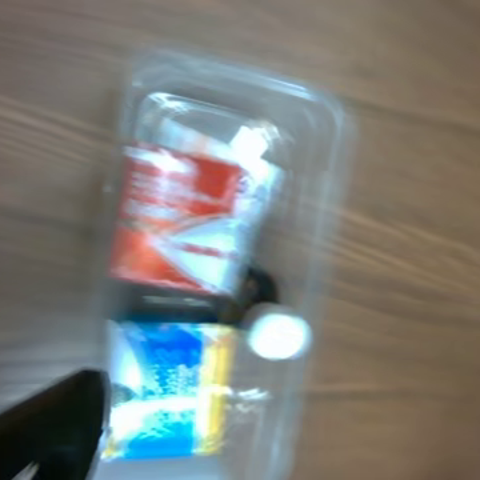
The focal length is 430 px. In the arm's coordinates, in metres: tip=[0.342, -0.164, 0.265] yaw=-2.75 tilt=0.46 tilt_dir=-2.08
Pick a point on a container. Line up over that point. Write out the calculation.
Container: pixel (334, 147)
Spot straight below the gripper: (191, 239)
Offset right in the image ≈ 0.133 m
Offset up in the image ≈ 0.064 m
Image right, in the arm's axes = (cos(yaw), sin(yaw)) = (cos(-2.75), sin(-2.75)) = (-0.924, -0.382)
Image up, in the arm's axes = (-sin(yaw), cos(yaw)) = (0.382, -0.924)
Move = offset right × image right + offset up × image up = 0.133 × (-0.924, -0.382) + 0.064 × (0.382, -0.924) = (-0.098, -0.110) m
Target = tip + move = (0.342, -0.164) + (-0.098, -0.110) = (0.244, -0.274) m
Length of the move = √((-0.098)² + (-0.110)²) = 0.147 m
Lined up already (within 0.02 m)? 0.147 ≥ 0.02, so no
